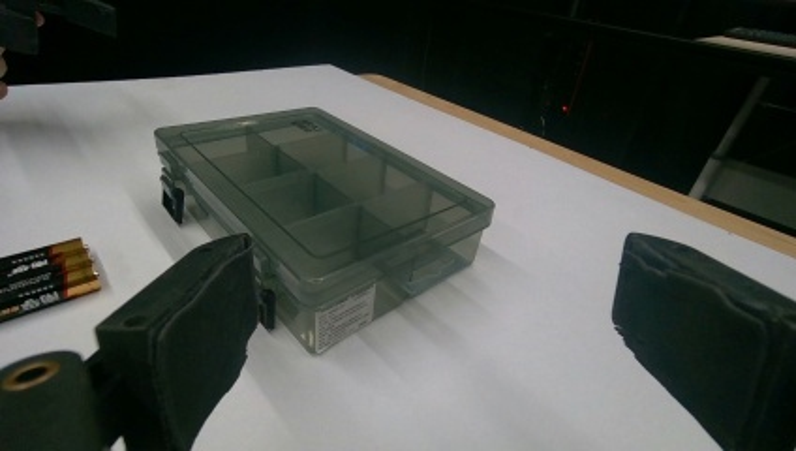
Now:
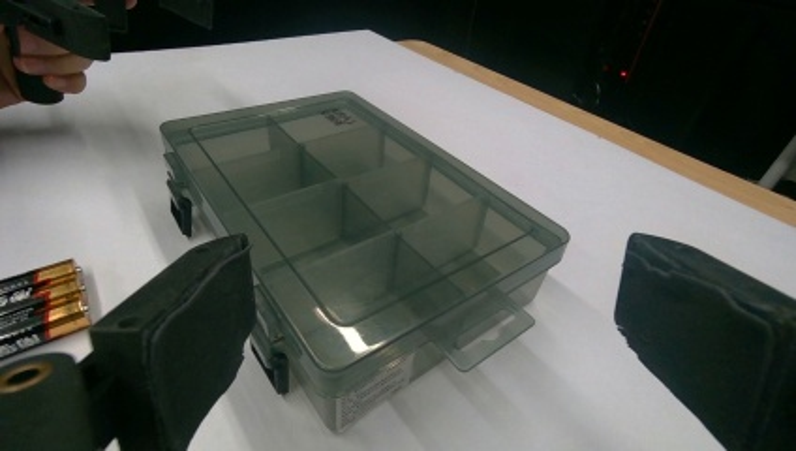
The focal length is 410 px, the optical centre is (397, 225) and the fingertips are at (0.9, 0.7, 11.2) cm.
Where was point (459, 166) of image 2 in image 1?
[408, 160]
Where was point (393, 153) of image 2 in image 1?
[354, 152]
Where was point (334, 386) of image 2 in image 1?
[313, 299]
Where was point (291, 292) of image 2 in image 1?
[279, 239]
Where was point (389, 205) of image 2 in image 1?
[352, 187]
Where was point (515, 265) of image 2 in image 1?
[451, 225]
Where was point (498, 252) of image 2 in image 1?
[437, 216]
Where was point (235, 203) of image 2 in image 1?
[229, 186]
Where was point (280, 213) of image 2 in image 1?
[265, 192]
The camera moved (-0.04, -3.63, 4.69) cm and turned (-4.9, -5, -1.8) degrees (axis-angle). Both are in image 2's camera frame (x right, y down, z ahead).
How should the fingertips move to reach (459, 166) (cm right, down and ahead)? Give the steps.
Same point in image 1: (408, 160)
Lens distortion: small
Corrected for the turn = (408, 160) rotated by (4.9, 5, 1.8) degrees = (447, 124)
Disparity in y = 124 − 166 = -42 px
Pixels from centre = 124 − 225 = -101 px
Depth = (focal length × move down − pixels from centre × move ahead) ÷ disparity = (410 × (-3.63) − (-101) × 4.69) ÷ (-42) = (-1488.3 − (-473.69)) ÷ (-42) = -1014.61 ÷ (-42) = 24.2 cm
Right of the camera = (x − centre x) × depth ÷ focal length = (459 − 397) × 24.2 ÷ 410 = 3.7 cm
Down from the camera = (y − centre y) × depth ÷ focal length = (166 − 225) × 24.2 ÷ 410 = -3.5 cm
Offset = (right, down, depth) − fingertips = (3.7, -3.5, 24.2) − (0.9, 0.7, 11.2) = (2.8, -4.2, 13.0) cm
If I closed now, would that point be between the fingertips? no
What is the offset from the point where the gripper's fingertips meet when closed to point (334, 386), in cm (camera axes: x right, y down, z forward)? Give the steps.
Same point in image 1: (313, 299)
Lens distortion: small
Corrected for the turn = (313, 299) rotated by (4.9, 5, 1.8) degrees = (349, 260)
Disparity in y = 260 − 386 = -126 px
Pixels from centre = 260 − 225 = 35 px
Depth = (focal length × move down − pixels from centre × move ahead) ÷ disparity = (410 × (-3.63) − 35 × 4.69) ÷ (-126) = (-1488.3 − 164.15) ÷ (-126) = -1652.45 ÷ (-126) = 13.1 cm
Right of the camera = (x − centre x) × depth ÷ focal length = (334 − 397) × 13.1 ÷ 410 = -2.0 cm
Down from the camera = (y − centre y) × depth ÷ focal length = (386 − 225) × 13.1 ÷ 410 = 5.1 cm
Offset = (right, down, depth) − fingertips = (-2.0, 5.1, 13.1) − (0.9, 0.7, 11.2) = (-2.9, 4.4, 1.9) cm
If I closed now, would that point be between the fingertips? no
